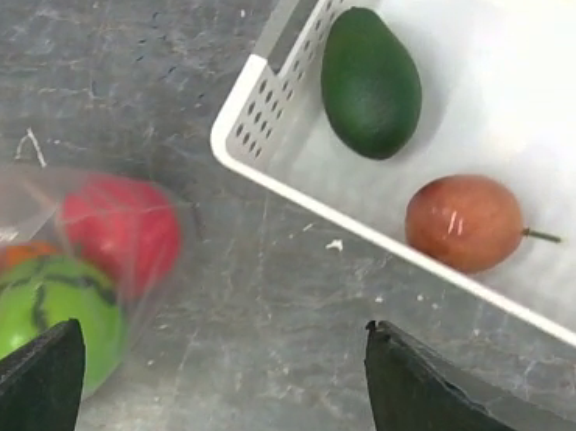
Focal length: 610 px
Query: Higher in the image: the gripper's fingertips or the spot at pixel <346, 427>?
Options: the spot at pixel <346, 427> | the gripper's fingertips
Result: the gripper's fingertips
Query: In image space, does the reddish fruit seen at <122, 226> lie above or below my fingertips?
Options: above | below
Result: above
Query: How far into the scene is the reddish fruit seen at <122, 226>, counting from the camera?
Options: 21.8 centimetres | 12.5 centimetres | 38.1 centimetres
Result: 38.1 centimetres
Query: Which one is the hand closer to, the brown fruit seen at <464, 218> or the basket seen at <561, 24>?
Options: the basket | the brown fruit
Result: the brown fruit
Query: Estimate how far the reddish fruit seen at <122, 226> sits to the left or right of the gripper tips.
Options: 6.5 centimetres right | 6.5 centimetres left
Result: 6.5 centimetres left
